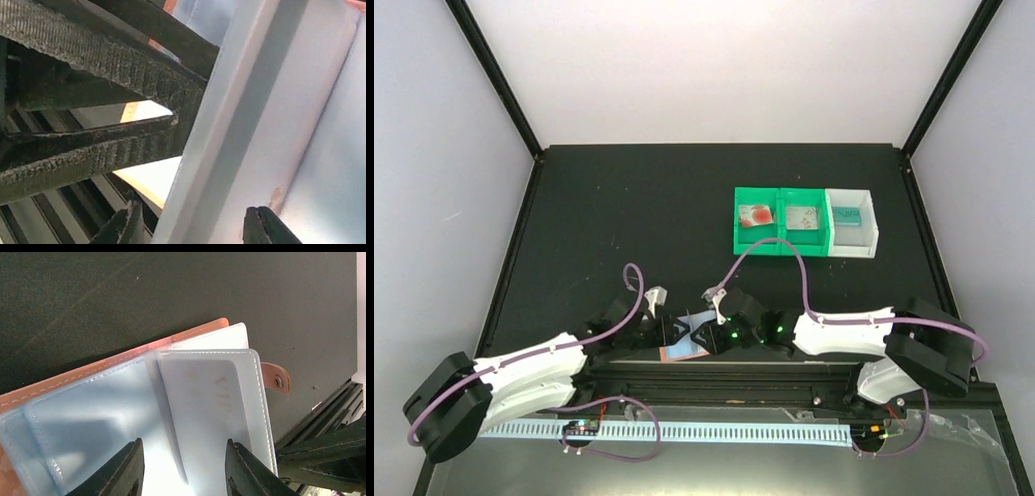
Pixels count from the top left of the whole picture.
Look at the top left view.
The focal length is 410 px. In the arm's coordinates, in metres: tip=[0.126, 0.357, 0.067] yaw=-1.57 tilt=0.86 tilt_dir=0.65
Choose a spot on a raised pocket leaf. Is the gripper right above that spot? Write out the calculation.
Raised pocket leaf: at (258, 97)
Spot straight below the gripper: (234, 220)
Offset right in the image ≈ 0.011 m
Offset up in the image ≈ 0.032 m
Image right, in the arm's axes = (cos(yaw), sin(yaw)) = (cos(-1.57), sin(-1.57)) = (0.001, -1.000)
Image up, in the arm's axes = (-sin(yaw), cos(yaw)) = (1.000, 0.001)
Move = offset right * image right + offset up * image up = 0.011 * (0.001, -1.000) + 0.032 * (1.000, 0.001) = (0.032, -0.011) m
New position = tip + move = (0.126, 0.357) + (0.032, -0.011) = (0.158, 0.346) m
Length of the move = sqrt(0.032^2 + (-0.011)^2) = 0.034 m
Lined up (within 0.02 m)? 0.034 >= 0.02, so no
